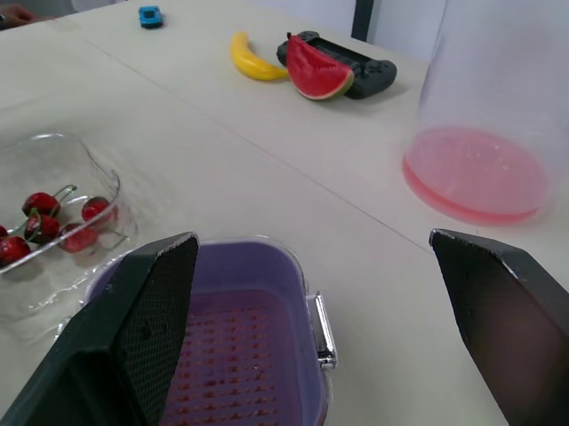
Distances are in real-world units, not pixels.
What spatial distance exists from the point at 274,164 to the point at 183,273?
0.355 m

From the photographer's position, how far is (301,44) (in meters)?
0.520

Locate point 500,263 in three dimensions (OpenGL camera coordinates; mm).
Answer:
(44, -10, -70)

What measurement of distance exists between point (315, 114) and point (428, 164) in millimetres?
202

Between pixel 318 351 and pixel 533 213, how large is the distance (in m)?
0.306

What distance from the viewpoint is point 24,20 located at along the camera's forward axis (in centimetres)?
83.8

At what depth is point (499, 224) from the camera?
0.362 meters

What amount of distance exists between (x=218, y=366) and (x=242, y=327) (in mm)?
33

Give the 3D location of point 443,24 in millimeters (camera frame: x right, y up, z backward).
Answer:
(138, 167, -300)

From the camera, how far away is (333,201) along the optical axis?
0.390 meters

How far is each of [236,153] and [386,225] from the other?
0.206m

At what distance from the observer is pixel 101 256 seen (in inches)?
13.16

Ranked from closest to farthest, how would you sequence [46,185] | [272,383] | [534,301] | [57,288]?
[534,301]
[272,383]
[57,288]
[46,185]

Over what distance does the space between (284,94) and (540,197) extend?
1.211 feet

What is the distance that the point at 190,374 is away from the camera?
0.249 meters

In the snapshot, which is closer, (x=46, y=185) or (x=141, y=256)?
(x=141, y=256)

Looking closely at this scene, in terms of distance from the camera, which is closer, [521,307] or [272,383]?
[521,307]

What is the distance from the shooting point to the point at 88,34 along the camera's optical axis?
69.0cm

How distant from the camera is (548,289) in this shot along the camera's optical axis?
0.063m

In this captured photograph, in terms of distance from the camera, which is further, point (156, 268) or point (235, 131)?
point (235, 131)

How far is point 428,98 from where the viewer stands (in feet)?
1.109

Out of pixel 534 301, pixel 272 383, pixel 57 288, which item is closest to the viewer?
pixel 534 301

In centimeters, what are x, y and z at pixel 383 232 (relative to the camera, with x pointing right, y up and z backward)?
(10.1, -1.7, -35.9)
